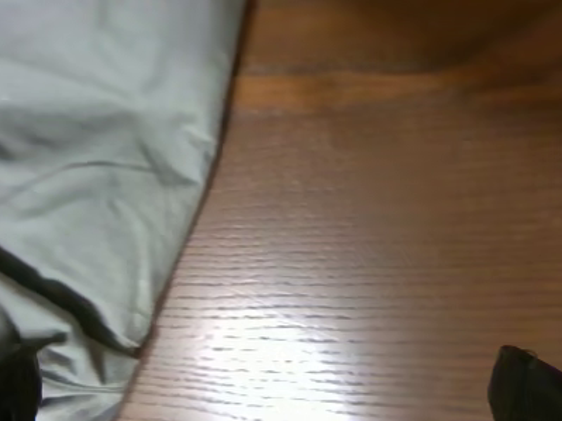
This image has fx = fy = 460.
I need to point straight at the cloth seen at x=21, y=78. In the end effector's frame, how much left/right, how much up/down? Left 12.0 cm, up 4.0 cm
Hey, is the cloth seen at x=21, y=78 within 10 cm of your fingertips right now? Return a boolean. False
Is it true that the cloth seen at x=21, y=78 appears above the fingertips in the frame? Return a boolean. True
